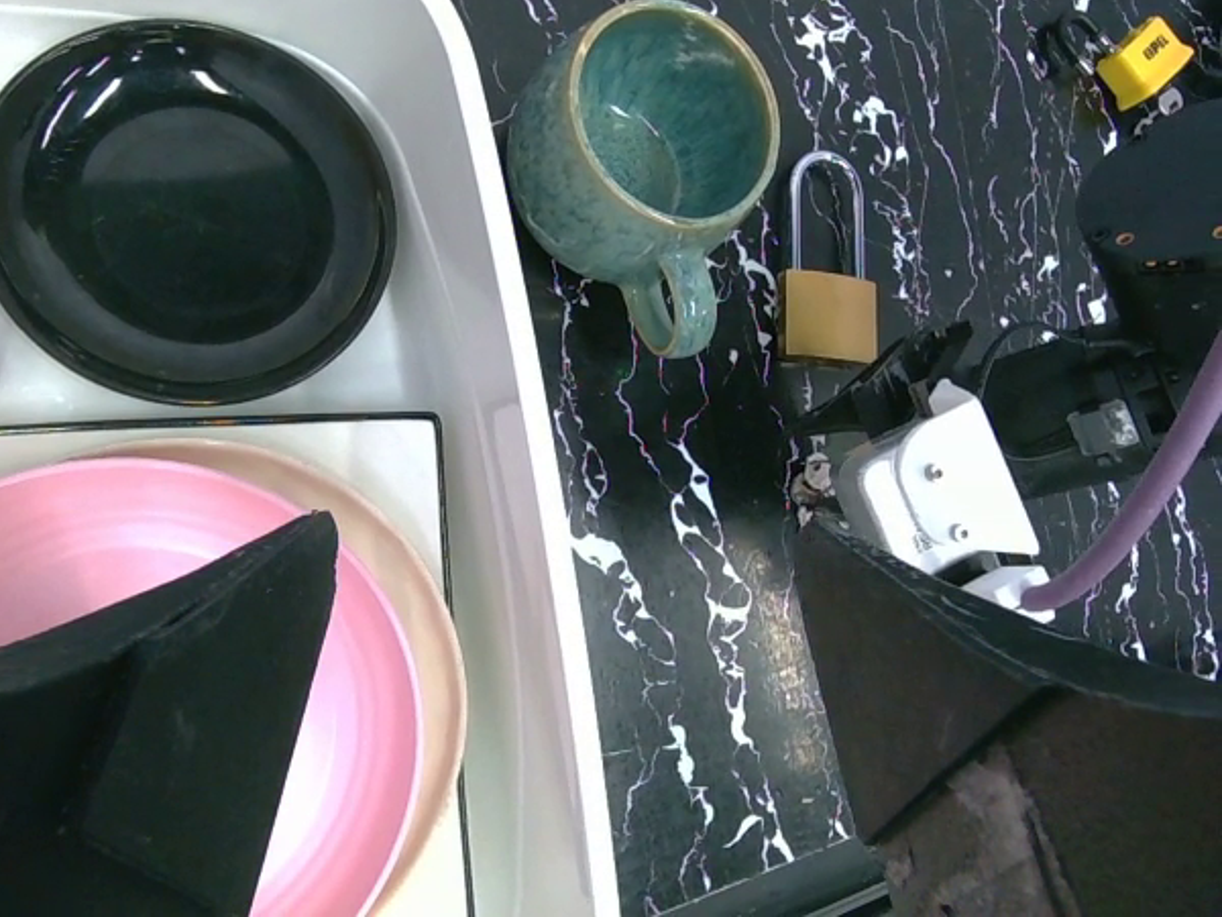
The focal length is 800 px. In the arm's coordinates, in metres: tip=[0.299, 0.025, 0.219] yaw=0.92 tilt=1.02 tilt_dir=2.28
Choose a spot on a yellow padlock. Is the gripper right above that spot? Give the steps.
Yellow padlock: pixel (825, 306)
Where the gripper would land: (416, 531)
Offset right in the image ≈ 0.206 m
Offset up in the image ≈ 0.117 m
Image right, in the arm's axes = (cos(yaw), sin(yaw)) = (cos(0.92), sin(0.92)) = (0.606, 0.796)
Image up, in the arm's axes = (-sin(yaw), cos(yaw)) = (-0.796, 0.606)
Move = offset right × image right + offset up × image up = 0.206 × (0.606, 0.796) + 0.117 × (-0.796, 0.606) = (0.032, 0.235) m
New position = tip + move = (0.299, 0.025) + (0.032, 0.235) = (0.331, 0.260) m
Distance to move = √(0.032² + 0.235²) = 0.237 m
Lined up (within 0.02 m)? 0.237 ≥ 0.02, so no
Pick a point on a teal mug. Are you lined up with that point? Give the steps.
Teal mug: pixel (644, 123)
Where the gripper would land: (416, 531)
Offset right in the image ≈ 0.104 m
Offset up in the image ≈ 0.197 m
Image right, in the arm's axes = (cos(yaw), sin(yaw)) = (cos(0.92), sin(0.92)) = (0.606, 0.796)
Image up, in the arm's axes = (-sin(yaw), cos(yaw)) = (-0.796, 0.606)
Move = offset right × image right + offset up × image up = 0.104 × (0.606, 0.796) + 0.197 × (-0.796, 0.606) = (-0.094, 0.202) m
New position = tip + move = (0.299, 0.025) + (-0.094, 0.202) = (0.205, 0.227) m
Distance to move = √((-0.094)² + 0.202²) = 0.223 m
Lined up (within 0.02 m)? 0.223 ≥ 0.02, so no
